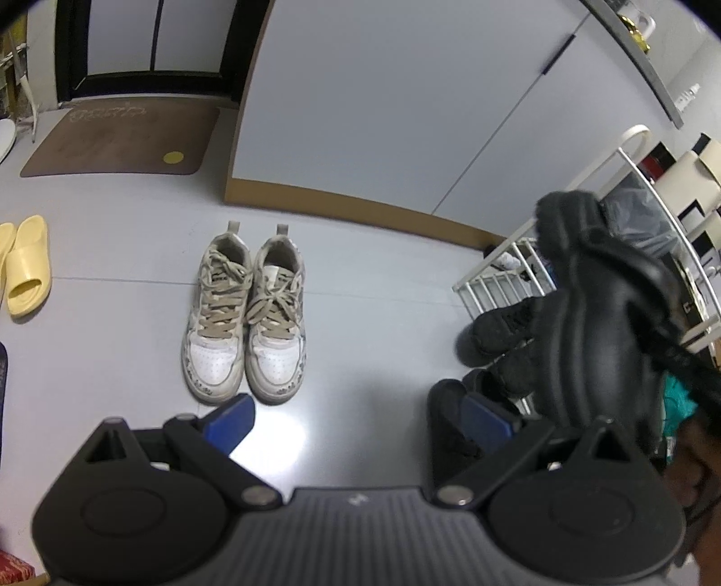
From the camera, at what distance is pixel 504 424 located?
102 millimetres

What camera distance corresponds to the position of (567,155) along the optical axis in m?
0.614

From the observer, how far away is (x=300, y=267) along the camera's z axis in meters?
0.570

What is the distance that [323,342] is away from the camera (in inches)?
24.26

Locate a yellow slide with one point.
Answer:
(27,266)

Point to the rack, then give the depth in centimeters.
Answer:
[505,280], 90.6 centimeters

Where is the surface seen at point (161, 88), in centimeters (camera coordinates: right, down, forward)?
(-63.0, -73.7, 73.8)

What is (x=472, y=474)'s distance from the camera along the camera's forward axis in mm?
68

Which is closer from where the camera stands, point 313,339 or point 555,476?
point 555,476

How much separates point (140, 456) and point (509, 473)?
92 mm

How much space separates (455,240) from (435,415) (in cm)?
51.6

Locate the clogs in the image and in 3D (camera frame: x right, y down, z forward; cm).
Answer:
[600,325], at (16.5, 0.5, 18.3)

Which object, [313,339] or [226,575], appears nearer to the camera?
[226,575]

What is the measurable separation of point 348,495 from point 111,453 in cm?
7.4

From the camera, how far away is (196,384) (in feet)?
1.478

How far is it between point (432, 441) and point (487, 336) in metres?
0.250

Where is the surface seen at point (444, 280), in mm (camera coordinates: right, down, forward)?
(224, -95, 832)

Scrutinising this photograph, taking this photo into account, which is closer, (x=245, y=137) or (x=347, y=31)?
(x=347, y=31)

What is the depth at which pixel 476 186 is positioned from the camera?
709mm

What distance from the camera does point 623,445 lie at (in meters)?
0.068
